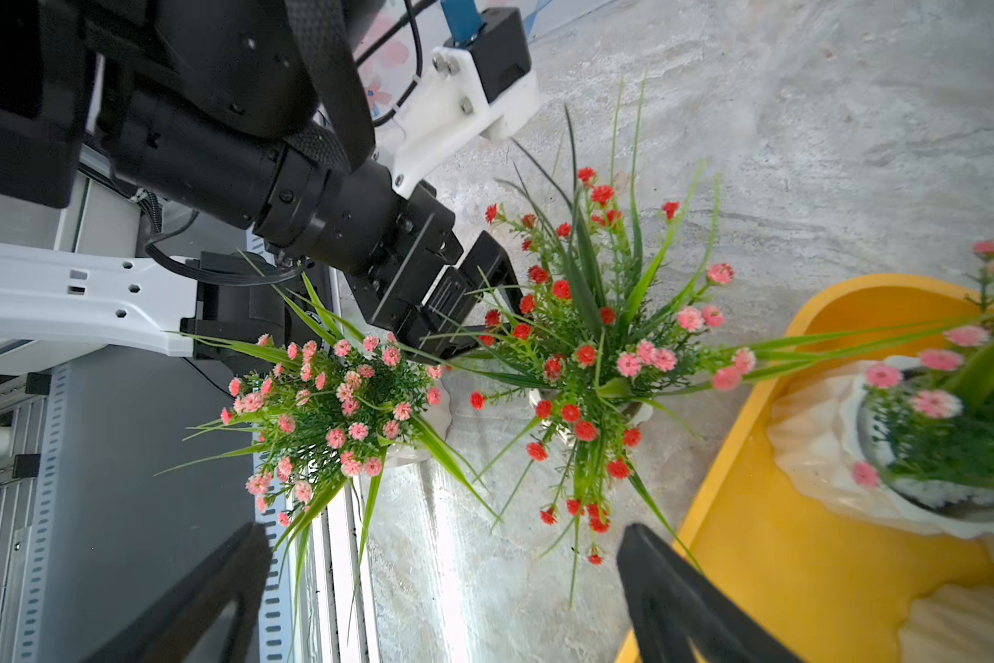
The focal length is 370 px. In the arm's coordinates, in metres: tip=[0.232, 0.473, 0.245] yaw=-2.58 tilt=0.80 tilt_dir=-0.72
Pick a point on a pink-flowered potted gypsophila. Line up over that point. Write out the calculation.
Pink-flowered potted gypsophila: at (340, 401)
Spot straight below the gripper: (530, 481)
Error right in the image ≈ -0.089 m
Error up in the image ≈ 0.045 m
Image right, in the arm's axes = (cos(yaw), sin(yaw)) = (cos(-2.58), sin(-2.58)) = (-0.846, -0.533)
Image up, in the arm's axes = (-sin(yaw), cos(yaw)) = (0.533, -0.846)
Move = error right · image right + error up · image up = -0.089 · (-0.846, -0.533) + 0.045 · (0.533, -0.846) = (0.099, 0.009) m
Target = tip + move = (0.232, 0.473) + (0.099, 0.009) = (0.331, 0.482) m
Length of the move = √(0.099² + 0.009²) = 0.099 m
Lined up to begin with (within 0.02 m)? 0.099 ≥ 0.02, so no
